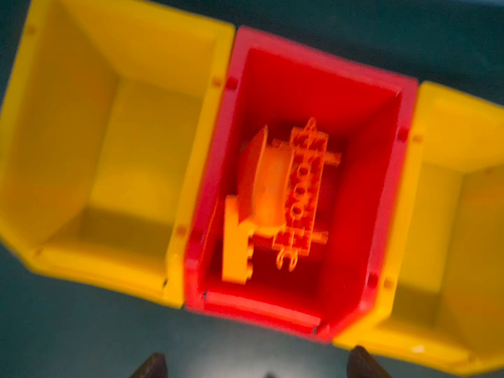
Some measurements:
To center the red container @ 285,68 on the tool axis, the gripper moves 22 millimetres right and 101 millimetres up.
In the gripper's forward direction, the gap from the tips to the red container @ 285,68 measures 112 millimetres.
